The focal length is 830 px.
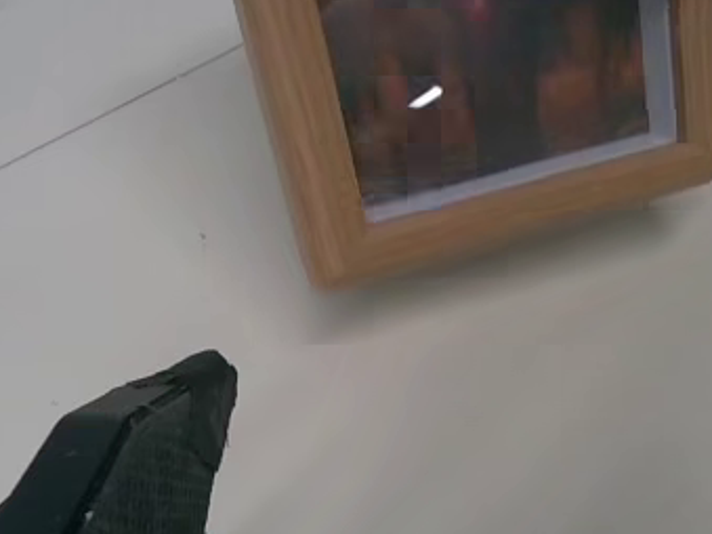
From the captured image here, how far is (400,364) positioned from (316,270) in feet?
0.12

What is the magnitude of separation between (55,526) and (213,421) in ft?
0.12

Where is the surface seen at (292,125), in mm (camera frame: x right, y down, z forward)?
(-15, -35, 212)

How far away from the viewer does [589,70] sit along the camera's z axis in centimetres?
22.5

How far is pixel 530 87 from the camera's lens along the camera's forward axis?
225mm

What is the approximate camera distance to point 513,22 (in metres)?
0.22

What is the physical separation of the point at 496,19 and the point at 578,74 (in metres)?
0.03

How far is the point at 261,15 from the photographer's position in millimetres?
204

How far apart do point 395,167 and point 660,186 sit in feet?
0.25

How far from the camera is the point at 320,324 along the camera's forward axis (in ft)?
0.81

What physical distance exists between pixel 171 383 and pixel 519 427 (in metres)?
0.14

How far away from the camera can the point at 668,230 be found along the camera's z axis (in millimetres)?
255

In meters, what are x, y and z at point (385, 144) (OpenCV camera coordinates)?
(0.008, -0.032, 0.223)

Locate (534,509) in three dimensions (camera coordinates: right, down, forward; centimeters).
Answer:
(4.3, 5.9, 19.5)

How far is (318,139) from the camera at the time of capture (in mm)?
214

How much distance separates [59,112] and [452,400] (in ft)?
0.72

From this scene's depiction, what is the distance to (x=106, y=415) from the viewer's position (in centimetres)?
7.8

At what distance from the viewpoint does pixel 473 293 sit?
24.9 cm
